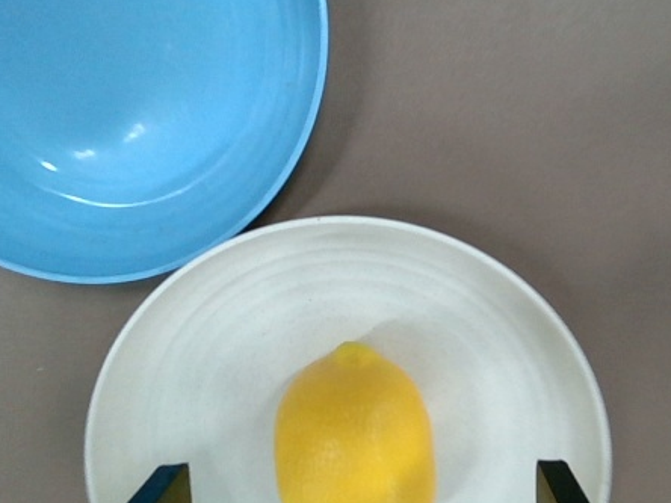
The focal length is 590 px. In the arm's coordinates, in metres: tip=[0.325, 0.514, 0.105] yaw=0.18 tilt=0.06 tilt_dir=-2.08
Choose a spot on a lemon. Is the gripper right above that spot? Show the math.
Lemon: at (354, 434)
Going straight down, the gripper lands at: (377, 399)
Error right in the image ≈ -0.007 m
Error up in the image ≈ -0.010 m
Image right, in the arm's axes = (cos(yaw), sin(yaw)) = (cos(0.18), sin(0.18)) = (0.984, 0.179)
Image up, in the arm's axes = (-sin(yaw), cos(yaw)) = (-0.179, 0.984)
Move = error right × image right + error up × image up = -0.007 × (0.984, 0.179) + (-0.010) × (-0.179, 0.984) = (-0.005, -0.011) m
Goal = tip + move = (0.325, 0.514) + (-0.005, -0.011) = (0.320, 0.503) m
Length of the move = √((-0.005)² + (-0.011)²) = 0.012 m
Lined up (within 0.02 m)? 0.012 < 0.02, so yes
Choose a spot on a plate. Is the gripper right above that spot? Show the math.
Plate: at (203, 363)
Going straight down, the gripper lands at: (377, 399)
Error right in the image ≈ -0.077 m
Error up in the image ≈ 0.002 m
Image right, in the arm's axes = (cos(yaw), sin(yaw)) = (cos(0.18), sin(0.18)) = (0.984, 0.179)
Image up, in the arm's axes = (-sin(yaw), cos(yaw)) = (-0.179, 0.984)
Move = error right × image right + error up × image up = -0.077 × (0.984, 0.179) + 0.002 × (-0.179, 0.984) = (-0.076, -0.012) m
Goal = tip + move = (0.325, 0.514) + (-0.076, -0.012) = (0.249, 0.502) m
Length of the move = √((-0.076)² + (-0.012)²) = 0.077 m
Lined up (within 0.02 m)? 0.077 ≥ 0.02, so no
